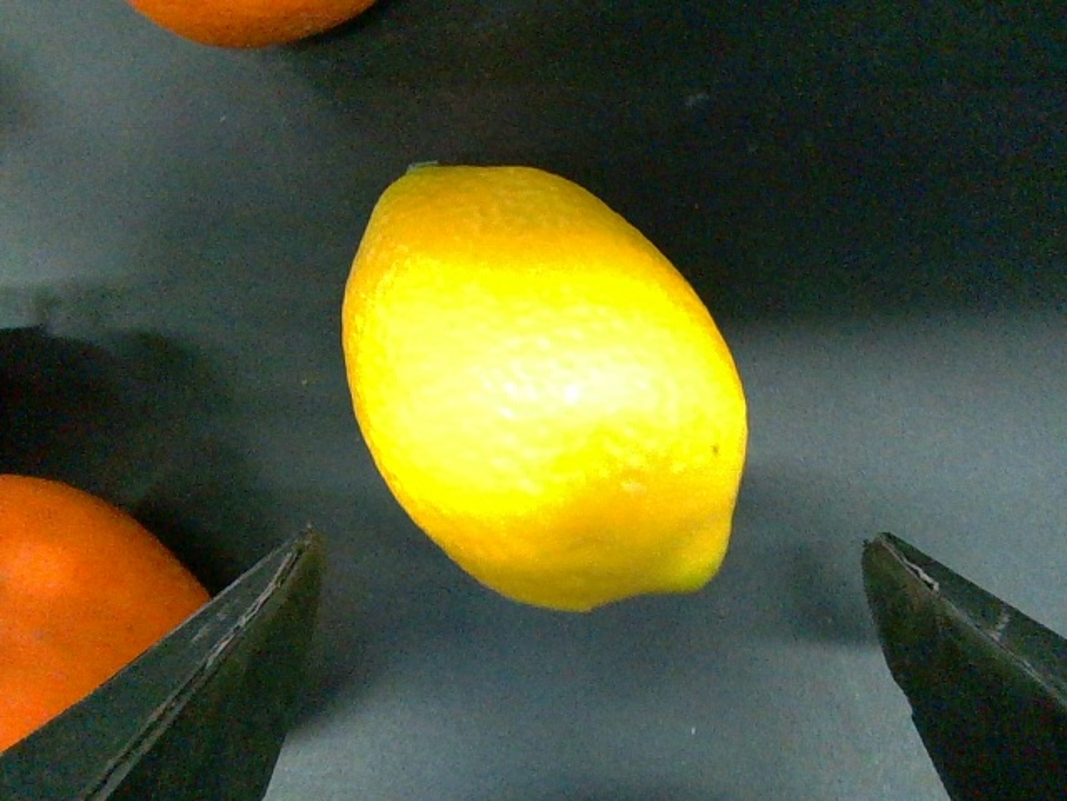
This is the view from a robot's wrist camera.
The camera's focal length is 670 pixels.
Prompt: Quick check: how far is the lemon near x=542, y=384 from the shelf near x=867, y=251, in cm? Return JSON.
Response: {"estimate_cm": 8.8}

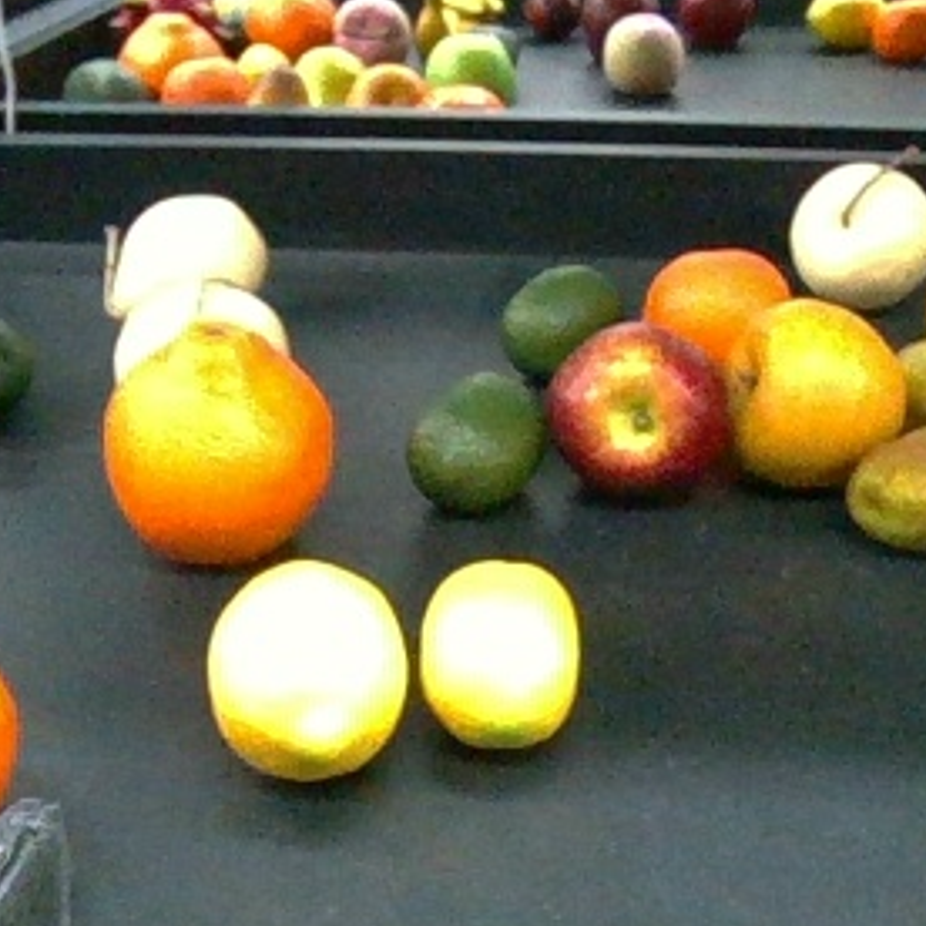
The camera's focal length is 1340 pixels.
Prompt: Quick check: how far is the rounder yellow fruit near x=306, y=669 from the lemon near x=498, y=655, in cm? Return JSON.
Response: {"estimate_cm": 6.9}

